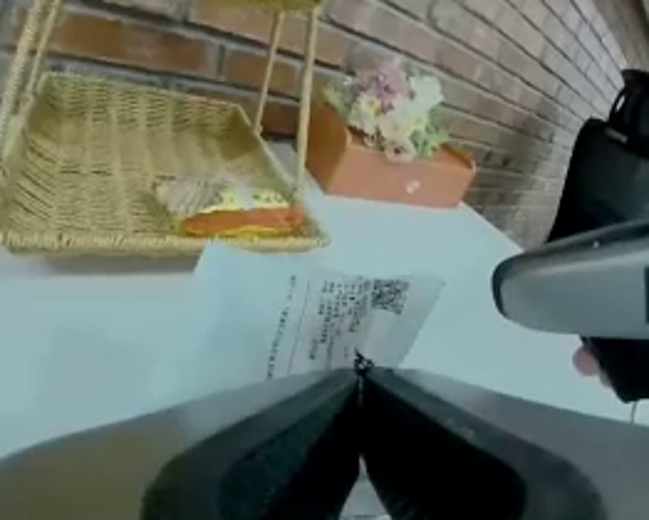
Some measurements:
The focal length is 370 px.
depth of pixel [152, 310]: 9.2 in
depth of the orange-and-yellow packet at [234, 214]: 8.7 in
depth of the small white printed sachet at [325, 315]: 5.0 in
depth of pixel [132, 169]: 12.0 in
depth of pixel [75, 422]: 6.4 in
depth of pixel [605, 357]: 5.7 in
